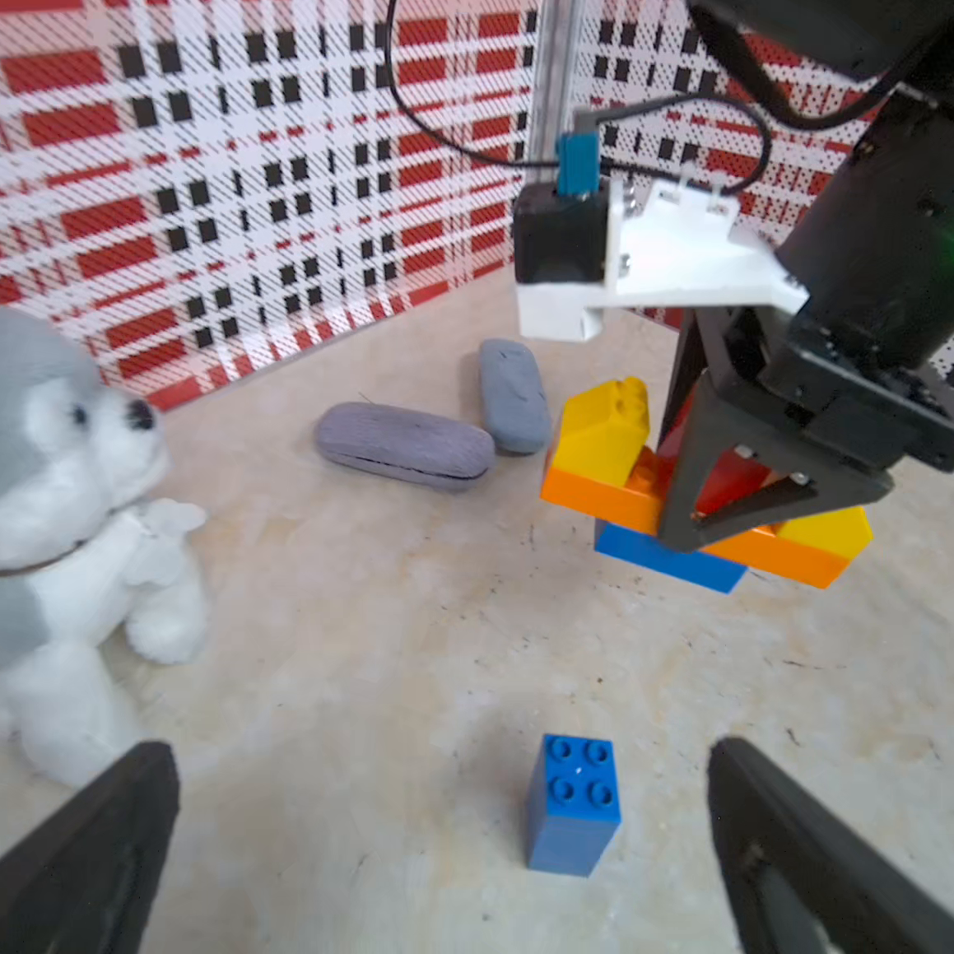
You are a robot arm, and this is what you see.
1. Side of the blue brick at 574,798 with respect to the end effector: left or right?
Right.
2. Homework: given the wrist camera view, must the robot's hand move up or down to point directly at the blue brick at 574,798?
Down.
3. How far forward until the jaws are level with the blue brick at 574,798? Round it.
9 centimetres.
